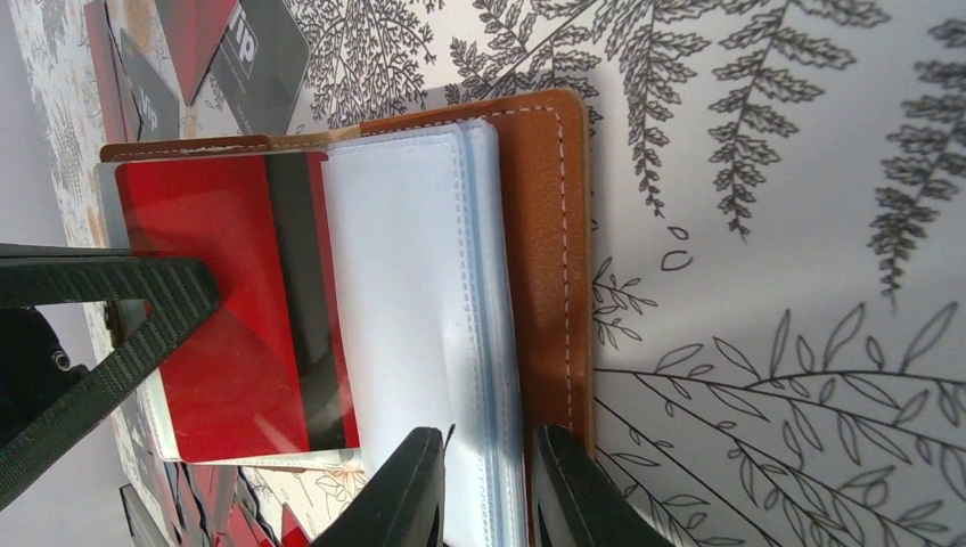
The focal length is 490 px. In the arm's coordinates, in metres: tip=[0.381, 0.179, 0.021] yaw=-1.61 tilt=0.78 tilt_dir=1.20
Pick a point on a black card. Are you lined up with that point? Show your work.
Black card: pixel (260, 62)
Where the gripper would land, going straight down: (498, 449)
Gap right in the picture ~ -0.108 m
Gap up in the picture ~ 0.089 m
Picture right, in the arm's axes = (cos(yaw), sin(yaw)) = (cos(-1.61), sin(-1.61)) = (-0.039, -0.999)
Picture up, in the arm's axes = (-sin(yaw), cos(yaw)) = (0.999, -0.039)
Move = gap right * picture right + gap up * picture up = -0.108 * (-0.039, -0.999) + 0.089 * (0.999, -0.039) = (0.093, 0.104) m
Target = tip + move = (0.381, 0.179) + (0.093, 0.104) = (0.474, 0.283) m
Length of the move = sqrt(0.093**2 + 0.104**2) = 0.140 m
Lined up (within 0.02 m)? 0.140 >= 0.02, so no
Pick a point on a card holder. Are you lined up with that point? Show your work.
Card holder: pixel (414, 179)
Where the gripper would land, going straight down: (498, 449)
Gap right in the picture ~ -0.019 m
Gap up in the picture ~ 0.052 m
Picture right, in the arm's axes = (cos(yaw), sin(yaw)) = (cos(-1.61), sin(-1.61)) = (-0.039, -0.999)
Picture up, in the arm's axes = (-sin(yaw), cos(yaw)) = (0.999, -0.039)
Move = gap right * picture right + gap up * picture up = -0.019 * (-0.039, -0.999) + 0.052 * (0.999, -0.039) = (0.053, 0.017) m
Target = tip + move = (0.381, 0.179) + (0.053, 0.017) = (0.434, 0.196) m
Length of the move = sqrt(0.053**2 + 0.017**2) = 0.056 m
Lined up (within 0.02 m)? 0.056 >= 0.02, so no
